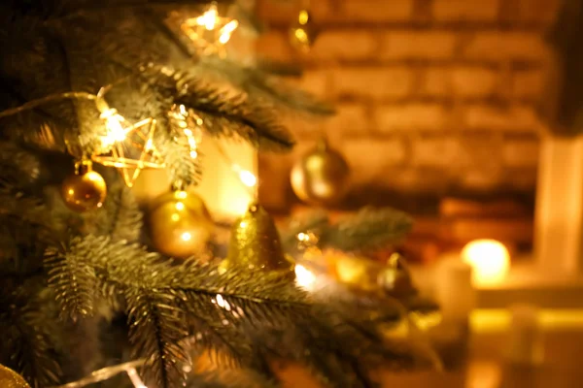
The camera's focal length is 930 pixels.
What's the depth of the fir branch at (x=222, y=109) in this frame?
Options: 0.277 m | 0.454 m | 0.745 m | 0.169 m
0.745 m
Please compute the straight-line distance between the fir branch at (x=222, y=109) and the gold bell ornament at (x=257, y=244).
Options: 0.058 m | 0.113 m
0.113 m
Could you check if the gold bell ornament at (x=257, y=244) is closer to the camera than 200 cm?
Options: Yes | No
Yes
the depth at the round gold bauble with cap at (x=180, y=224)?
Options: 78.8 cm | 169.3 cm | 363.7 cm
78.8 cm
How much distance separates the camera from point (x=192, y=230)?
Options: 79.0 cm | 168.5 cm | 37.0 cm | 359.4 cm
79.0 cm
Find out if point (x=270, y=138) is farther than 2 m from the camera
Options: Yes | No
No
